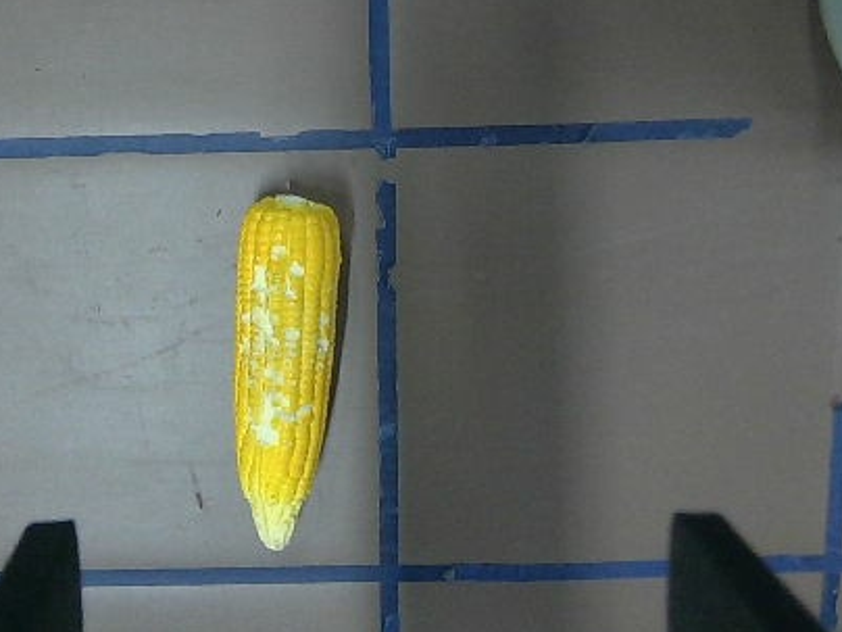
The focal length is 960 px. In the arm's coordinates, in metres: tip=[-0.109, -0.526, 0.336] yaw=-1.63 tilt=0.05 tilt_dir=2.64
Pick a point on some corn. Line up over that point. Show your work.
Corn: pixel (292, 236)
Spot straight below the gripper: (331, 216)
Gap right in the picture ≈ -0.019 m
Gap up in the picture ≈ -0.007 m
Picture right, in the arm's axes = (cos(yaw), sin(yaw)) = (cos(-1.63), sin(-1.63)) = (-0.059, -0.998)
Picture up, in the arm's axes = (-sin(yaw), cos(yaw)) = (0.998, -0.059)
Move = gap right · picture right + gap up · picture up = -0.019 · (-0.059, -0.998) + (-0.007) · (0.998, -0.059) = (-0.006, 0.019) m
New position = tip + move = (-0.109, -0.526) + (-0.006, 0.019) = (-0.115, -0.507) m
Distance to move = √((-0.006)² + 0.019²) = 0.01992 m
Lined up before the move (within 0.02 m)? 0.01992 < 0.02, so yes
